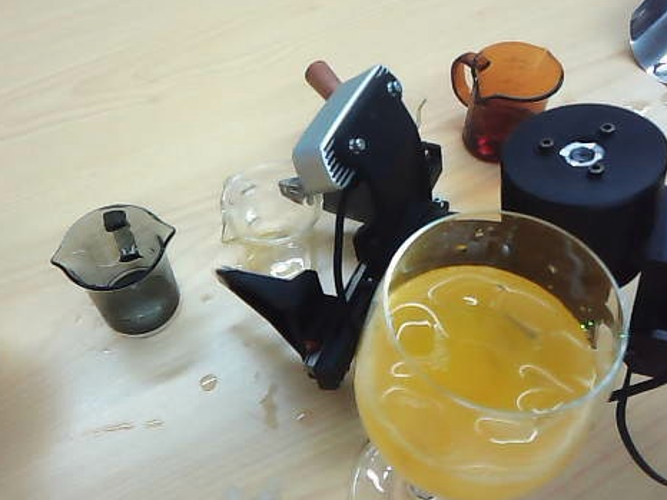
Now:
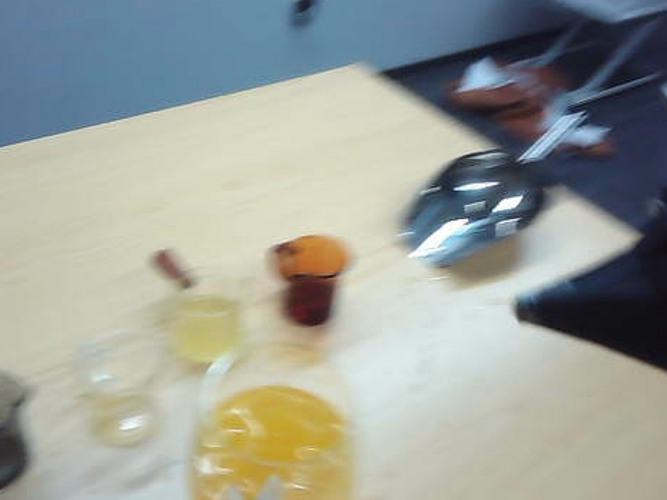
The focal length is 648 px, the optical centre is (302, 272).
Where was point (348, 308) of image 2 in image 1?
hidden
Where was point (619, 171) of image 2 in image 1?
out of view
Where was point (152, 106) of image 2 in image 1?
out of view
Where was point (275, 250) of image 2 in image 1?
[460, 62]
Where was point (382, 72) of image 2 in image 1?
out of view
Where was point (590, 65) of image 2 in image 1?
out of view
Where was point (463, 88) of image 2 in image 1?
out of view
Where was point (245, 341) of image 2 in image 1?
hidden
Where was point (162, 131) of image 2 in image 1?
out of view
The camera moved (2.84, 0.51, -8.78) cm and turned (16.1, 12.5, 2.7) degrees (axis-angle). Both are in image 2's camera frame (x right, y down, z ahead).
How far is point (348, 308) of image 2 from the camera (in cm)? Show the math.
In image 1: hidden, so can't triangulate
Estimated depth ≈ 60.2 cm
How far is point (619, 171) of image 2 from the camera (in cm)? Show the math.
In image 1: out of view, so can't triangulate
Estimated depth ≈ 247.5 cm
